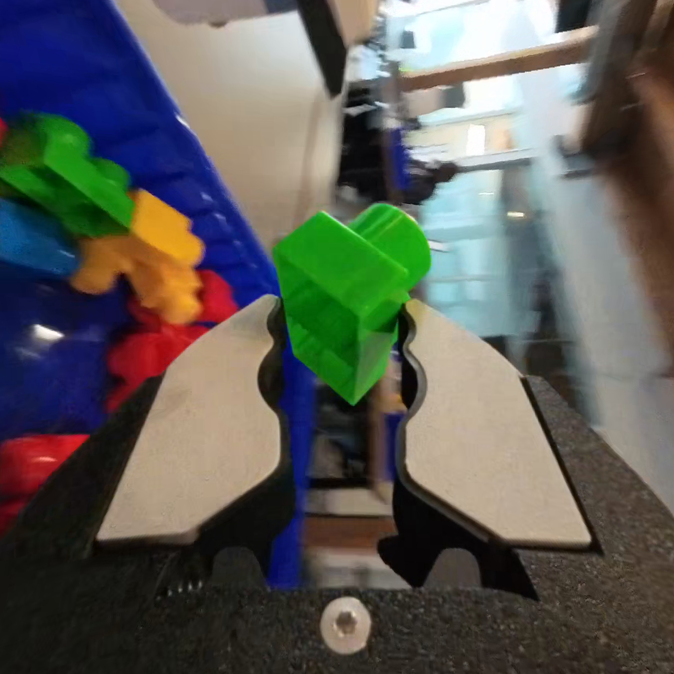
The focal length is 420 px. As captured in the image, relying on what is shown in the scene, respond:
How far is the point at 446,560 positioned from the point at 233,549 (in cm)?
3.0

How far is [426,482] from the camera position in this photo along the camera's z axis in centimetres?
6.9

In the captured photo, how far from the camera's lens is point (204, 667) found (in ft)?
0.150

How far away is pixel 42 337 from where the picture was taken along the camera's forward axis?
0.261 meters

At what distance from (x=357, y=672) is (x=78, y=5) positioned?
10.11 inches

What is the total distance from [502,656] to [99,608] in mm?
49

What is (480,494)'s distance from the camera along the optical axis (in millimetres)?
67

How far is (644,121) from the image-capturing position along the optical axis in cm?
453.5

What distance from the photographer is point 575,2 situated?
421.0cm

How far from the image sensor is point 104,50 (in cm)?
20.2

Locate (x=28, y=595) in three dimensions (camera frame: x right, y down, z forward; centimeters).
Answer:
(-4.0, 3.3, 5.6)

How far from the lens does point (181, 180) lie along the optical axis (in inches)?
10.65

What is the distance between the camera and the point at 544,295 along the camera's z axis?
179.65 inches

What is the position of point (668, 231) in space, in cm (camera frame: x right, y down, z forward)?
(342.0, -109.4, 425.7)

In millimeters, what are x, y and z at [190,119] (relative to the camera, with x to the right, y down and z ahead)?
(-148, -222, 433)
